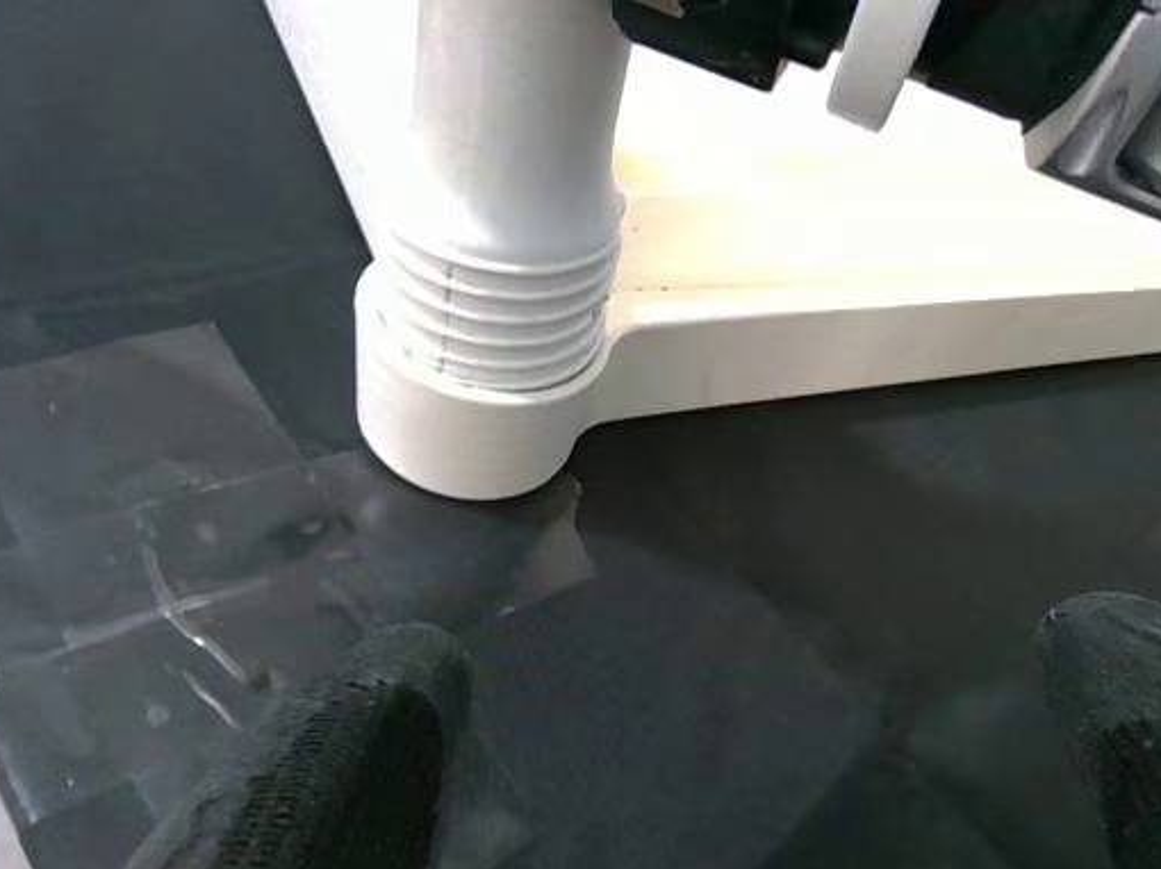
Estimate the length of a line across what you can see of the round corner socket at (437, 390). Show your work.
Real span ≈ 4.7 cm
Edges: (359, 361), (574, 442)
Apparent span = √((574 − 359)² + (442 − 361)²) = 230 px
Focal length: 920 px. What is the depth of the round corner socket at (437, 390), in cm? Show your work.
Distance = focal length × real span ÷ apparent span = 920 × 4.7 ÷ 230 = 18.8 cm
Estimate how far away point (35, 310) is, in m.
0.192
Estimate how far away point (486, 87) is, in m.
0.140
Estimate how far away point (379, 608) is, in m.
0.179
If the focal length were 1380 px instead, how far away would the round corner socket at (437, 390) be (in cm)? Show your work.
Distance = focal length × real span ÷ apparent span = 1380 × 4.7 ÷ 230 = 28.2 cm
